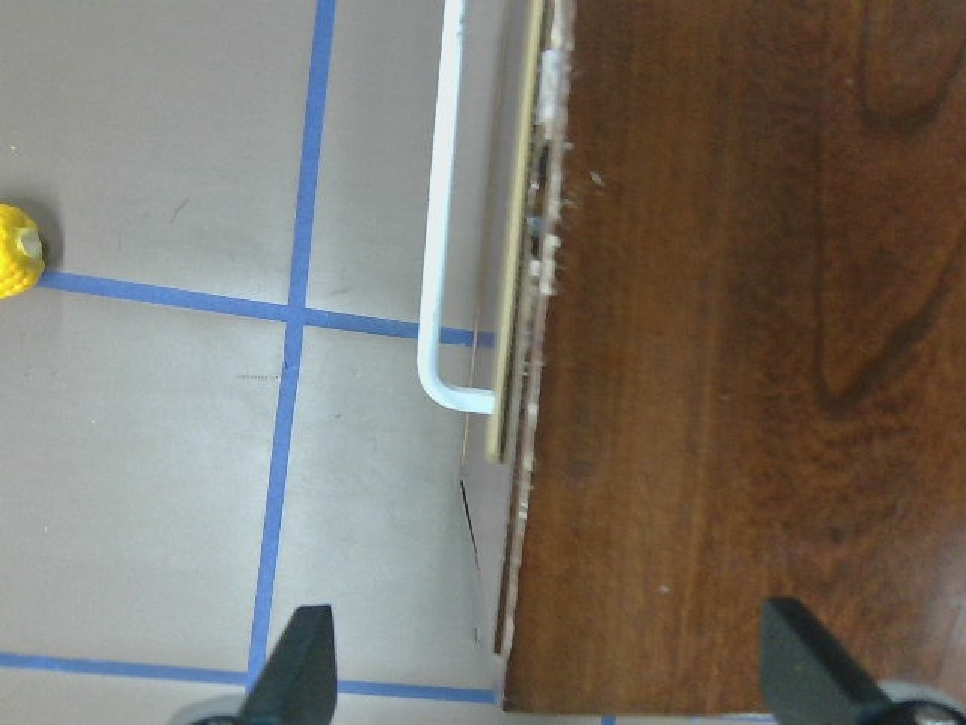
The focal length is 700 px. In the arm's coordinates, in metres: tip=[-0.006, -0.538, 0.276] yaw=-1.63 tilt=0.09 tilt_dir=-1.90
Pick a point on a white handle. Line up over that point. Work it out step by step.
White handle: at (439, 227)
Spot straight below the gripper: (508, 516)
Offset right in the image ≈ -0.017 m
Offset up in the image ≈ 0.097 m
Image right, in the arm's axes = (cos(yaw), sin(yaw)) = (cos(-1.63), sin(-1.63)) = (-0.059, -0.998)
Image up, in the arm's axes = (-sin(yaw), cos(yaw)) = (0.998, -0.059)
Move = offset right · image right + offset up · image up = -0.017 · (-0.059, -0.998) + 0.097 · (0.998, -0.059) = (0.098, 0.011) m
Goal = tip + move = (-0.006, -0.538) + (0.098, 0.011) = (0.092, -0.527) m
Length of the move = √(0.098² + 0.011²) = 0.099 m
Lined up before the move (within 0.02 m)? 0.099 ≥ 0.02, so no
